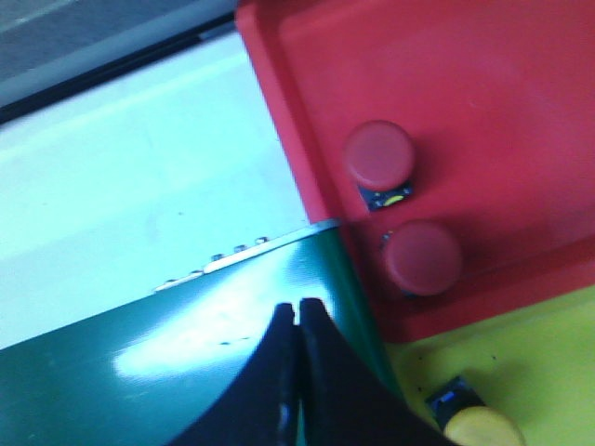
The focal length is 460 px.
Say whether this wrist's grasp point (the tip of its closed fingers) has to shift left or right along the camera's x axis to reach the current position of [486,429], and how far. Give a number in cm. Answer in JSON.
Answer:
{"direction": "right", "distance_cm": 8.7}

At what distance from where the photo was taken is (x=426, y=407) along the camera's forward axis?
291mm

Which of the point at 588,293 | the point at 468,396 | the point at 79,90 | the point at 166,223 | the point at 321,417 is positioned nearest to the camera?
the point at 321,417

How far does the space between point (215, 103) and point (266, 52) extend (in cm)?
6.0

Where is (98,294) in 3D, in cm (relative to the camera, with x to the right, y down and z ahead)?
(-14.4, 6.0, 33.8)

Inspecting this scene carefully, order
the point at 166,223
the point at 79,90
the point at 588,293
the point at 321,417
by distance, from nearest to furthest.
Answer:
the point at 321,417 → the point at 588,293 → the point at 166,223 → the point at 79,90

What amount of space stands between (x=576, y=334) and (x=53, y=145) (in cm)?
39.1

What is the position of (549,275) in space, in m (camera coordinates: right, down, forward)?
(0.146, 0.036, 0.264)

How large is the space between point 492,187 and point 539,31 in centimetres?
11.1

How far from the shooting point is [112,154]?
35.1 centimetres

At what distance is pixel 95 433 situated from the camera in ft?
0.818

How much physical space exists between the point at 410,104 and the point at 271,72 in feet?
0.325

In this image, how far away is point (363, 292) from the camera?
0.248m

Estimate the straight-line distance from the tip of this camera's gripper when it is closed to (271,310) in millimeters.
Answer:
131

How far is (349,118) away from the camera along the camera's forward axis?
0.325m

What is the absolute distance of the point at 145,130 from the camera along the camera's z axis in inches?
13.77

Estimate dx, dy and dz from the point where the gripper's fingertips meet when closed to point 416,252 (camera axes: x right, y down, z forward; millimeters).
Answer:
(58, -12, 114)

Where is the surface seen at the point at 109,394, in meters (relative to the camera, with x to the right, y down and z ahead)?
(-0.101, 0.099, 0.251)

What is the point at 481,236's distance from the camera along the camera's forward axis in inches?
11.83

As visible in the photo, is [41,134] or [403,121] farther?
[41,134]

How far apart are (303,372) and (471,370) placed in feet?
0.783

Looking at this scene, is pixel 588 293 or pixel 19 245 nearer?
pixel 588 293

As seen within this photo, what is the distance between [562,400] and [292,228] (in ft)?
0.652

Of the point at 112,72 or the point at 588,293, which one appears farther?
the point at 112,72

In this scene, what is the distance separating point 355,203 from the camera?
31.6 cm

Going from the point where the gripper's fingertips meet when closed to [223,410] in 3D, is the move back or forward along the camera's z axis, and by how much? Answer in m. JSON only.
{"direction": "back", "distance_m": 0.047}

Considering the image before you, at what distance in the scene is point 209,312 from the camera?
24.9 centimetres
